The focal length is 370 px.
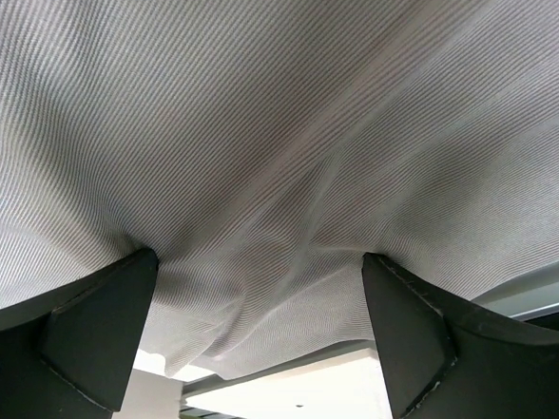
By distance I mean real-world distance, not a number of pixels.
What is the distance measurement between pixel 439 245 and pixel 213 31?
4.21 inches

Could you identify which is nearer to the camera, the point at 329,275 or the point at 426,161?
the point at 426,161

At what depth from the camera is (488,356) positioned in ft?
0.206

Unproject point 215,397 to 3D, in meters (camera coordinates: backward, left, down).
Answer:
(-0.299, 0.052, 0.154)

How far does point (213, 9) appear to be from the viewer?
0.077 metres

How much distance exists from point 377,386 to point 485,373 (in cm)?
22.3

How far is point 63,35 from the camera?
0.079 metres

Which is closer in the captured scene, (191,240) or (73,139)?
(73,139)

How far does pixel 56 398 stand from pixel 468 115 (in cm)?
12.1

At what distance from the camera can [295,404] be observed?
0.308 m

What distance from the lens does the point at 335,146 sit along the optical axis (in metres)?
0.102

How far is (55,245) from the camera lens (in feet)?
0.412

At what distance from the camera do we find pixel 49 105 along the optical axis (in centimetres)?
9.1

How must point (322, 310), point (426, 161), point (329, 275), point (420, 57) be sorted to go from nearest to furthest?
point (420, 57), point (426, 161), point (329, 275), point (322, 310)

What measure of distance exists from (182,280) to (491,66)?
123mm

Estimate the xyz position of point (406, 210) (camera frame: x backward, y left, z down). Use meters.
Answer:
(-0.129, -0.043, 0.000)

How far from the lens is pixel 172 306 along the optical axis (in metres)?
0.163

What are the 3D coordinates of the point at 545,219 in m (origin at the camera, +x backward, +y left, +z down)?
(-0.125, -0.088, 0.003)

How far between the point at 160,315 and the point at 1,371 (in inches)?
4.23

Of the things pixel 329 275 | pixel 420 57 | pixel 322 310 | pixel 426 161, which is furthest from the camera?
pixel 322 310

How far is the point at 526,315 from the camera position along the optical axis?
182 millimetres

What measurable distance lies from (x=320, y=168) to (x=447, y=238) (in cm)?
6.1

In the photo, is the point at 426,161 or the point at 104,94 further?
the point at 426,161
